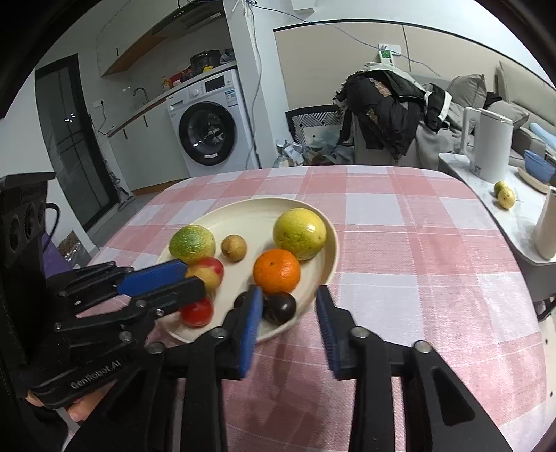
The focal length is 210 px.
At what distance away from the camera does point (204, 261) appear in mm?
193

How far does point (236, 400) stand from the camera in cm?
11.6

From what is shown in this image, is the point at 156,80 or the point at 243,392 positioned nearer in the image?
the point at 243,392

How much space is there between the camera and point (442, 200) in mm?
245

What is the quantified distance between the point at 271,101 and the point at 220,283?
1418 mm

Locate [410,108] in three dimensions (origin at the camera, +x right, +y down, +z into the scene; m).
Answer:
(0.583, -0.624, 0.742)

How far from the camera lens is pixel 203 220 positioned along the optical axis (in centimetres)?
26.6

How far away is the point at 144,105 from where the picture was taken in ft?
4.13

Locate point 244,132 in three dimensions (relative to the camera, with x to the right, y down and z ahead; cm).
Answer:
(-27.6, -70.0, 124.1)

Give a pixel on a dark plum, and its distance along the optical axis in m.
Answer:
[280, 308], 0.145 m

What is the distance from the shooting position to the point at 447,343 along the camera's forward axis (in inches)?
4.44

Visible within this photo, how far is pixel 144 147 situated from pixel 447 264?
2.27 metres

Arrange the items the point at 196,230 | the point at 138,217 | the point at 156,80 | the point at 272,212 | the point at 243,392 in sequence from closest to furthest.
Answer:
the point at 243,392
the point at 196,230
the point at 272,212
the point at 138,217
the point at 156,80

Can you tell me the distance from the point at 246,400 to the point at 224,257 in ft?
0.50

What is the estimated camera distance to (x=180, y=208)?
37.2 cm

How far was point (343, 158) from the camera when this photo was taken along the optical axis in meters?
1.41

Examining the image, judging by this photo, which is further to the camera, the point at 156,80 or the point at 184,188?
the point at 156,80

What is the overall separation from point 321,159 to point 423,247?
4.499 feet
